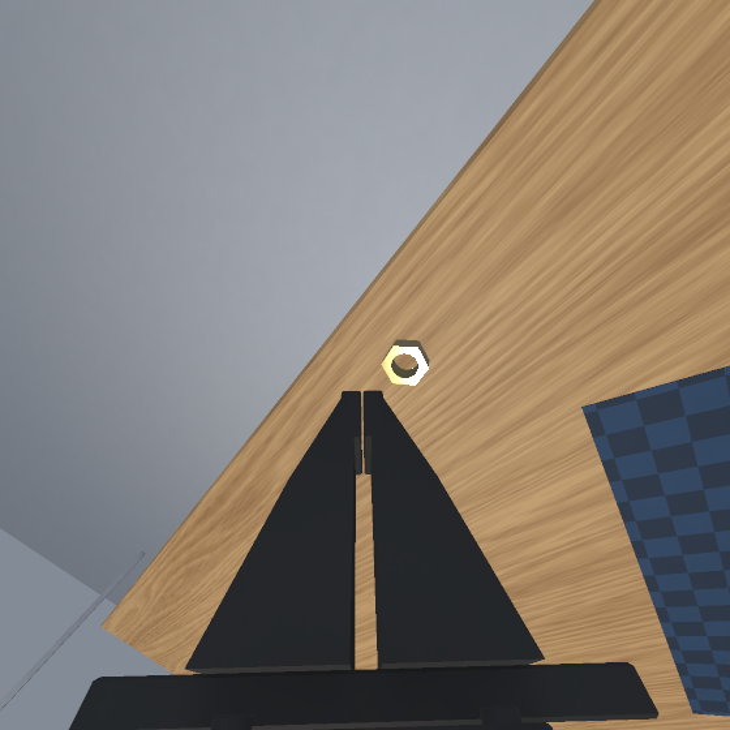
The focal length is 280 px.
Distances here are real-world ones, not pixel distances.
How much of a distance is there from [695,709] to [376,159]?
3.450 feet

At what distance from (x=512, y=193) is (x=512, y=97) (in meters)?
0.891

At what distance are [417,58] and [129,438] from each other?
6.977 feet

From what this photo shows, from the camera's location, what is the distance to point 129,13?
79.7 cm

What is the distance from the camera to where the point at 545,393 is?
131 mm

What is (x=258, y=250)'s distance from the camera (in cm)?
99.1

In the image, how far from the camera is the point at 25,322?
55.96 inches

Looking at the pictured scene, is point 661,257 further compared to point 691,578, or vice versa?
point 691,578

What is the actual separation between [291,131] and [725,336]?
3.444 ft

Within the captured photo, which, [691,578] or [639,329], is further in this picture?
[691,578]

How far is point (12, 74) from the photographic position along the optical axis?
0.941 m

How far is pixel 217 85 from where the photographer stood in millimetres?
819

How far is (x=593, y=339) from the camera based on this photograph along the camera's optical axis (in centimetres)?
11.7

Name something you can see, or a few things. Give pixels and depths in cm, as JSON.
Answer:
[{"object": "nut", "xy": [406, 373], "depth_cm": 13.8}]

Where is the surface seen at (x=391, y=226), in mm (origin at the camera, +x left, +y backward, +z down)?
(-83, -863, -430)

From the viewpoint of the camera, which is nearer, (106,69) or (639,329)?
(639,329)

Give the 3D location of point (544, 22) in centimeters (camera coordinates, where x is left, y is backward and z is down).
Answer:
(-40.4, -62.8, -77.2)

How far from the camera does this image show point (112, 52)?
0.847m
